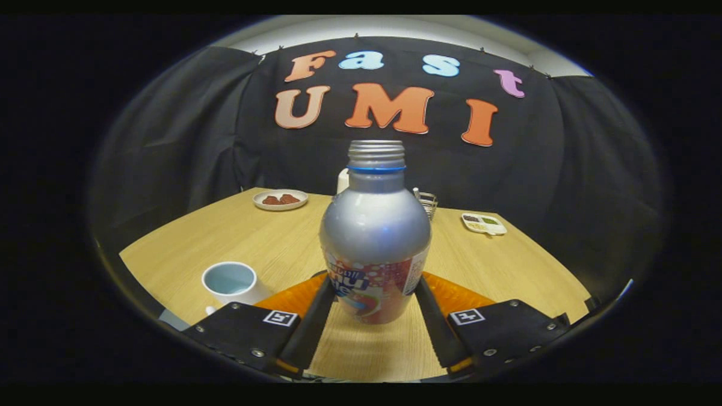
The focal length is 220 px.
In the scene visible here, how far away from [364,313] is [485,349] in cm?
9.6

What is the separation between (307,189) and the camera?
85.3 centimetres

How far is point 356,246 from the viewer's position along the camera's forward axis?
9.5 cm

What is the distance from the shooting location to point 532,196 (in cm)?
65.7

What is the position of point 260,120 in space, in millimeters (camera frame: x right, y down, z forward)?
(-463, -453, 772)

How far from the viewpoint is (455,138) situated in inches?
26.95

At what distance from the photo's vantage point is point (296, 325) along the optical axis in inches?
2.87

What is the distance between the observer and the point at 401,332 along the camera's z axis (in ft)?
0.598

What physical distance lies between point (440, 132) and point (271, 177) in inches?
28.07

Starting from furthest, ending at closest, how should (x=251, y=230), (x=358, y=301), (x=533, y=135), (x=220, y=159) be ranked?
(x=220, y=159) > (x=533, y=135) > (x=251, y=230) > (x=358, y=301)

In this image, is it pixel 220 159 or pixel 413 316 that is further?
pixel 220 159

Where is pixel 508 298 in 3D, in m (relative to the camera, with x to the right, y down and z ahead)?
(0.220, 0.172, 0.226)

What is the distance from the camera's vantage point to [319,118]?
0.746m

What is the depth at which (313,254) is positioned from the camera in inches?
13.87

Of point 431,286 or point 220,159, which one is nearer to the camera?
point 431,286

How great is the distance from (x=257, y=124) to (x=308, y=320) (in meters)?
0.967

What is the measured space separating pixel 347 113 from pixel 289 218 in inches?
20.03

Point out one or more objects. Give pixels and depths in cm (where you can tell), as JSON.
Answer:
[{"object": "white cup", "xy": [232, 282], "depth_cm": 20.3}, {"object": "wooden table", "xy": [508, 265], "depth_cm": 33.2}, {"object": "white plate", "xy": [280, 199], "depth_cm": 60.8}, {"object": "white container", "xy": [342, 180]}, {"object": "silver bottle", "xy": [375, 235], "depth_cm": 9.3}, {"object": "white compartment dish", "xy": [484, 224], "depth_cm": 55.5}]
